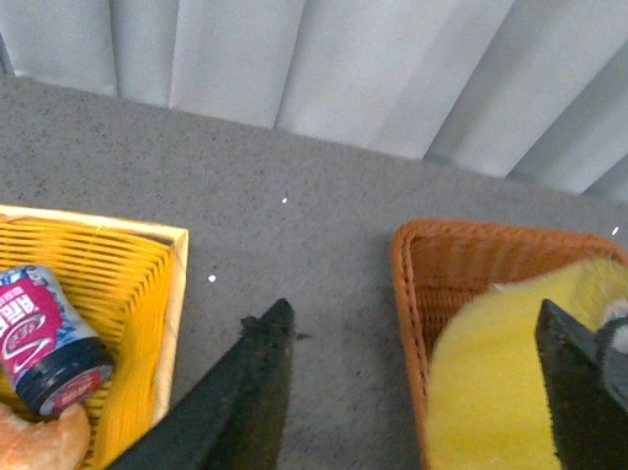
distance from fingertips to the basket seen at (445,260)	33.4 cm
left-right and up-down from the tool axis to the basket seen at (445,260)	right by 6.1 cm; down by 17.3 cm
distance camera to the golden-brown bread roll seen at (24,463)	24.4 cm
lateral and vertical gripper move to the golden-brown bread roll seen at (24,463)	left by 18.1 cm; down by 15.7 cm
